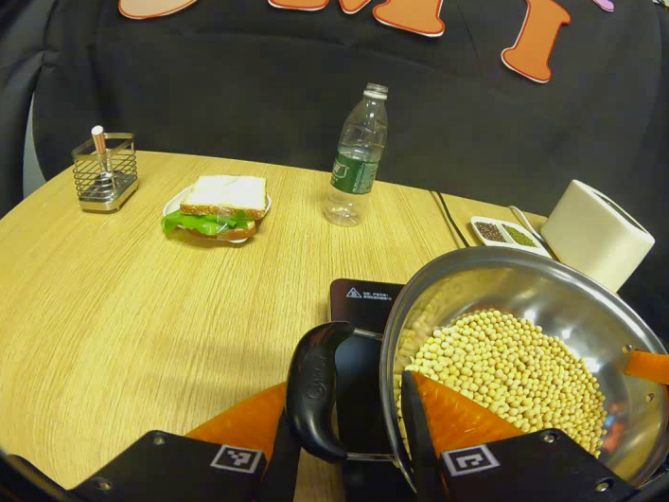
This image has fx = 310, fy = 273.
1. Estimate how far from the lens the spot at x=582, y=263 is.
about 39.3 cm
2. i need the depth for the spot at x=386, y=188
about 57.0 cm
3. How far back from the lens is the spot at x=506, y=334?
about 23.4 cm
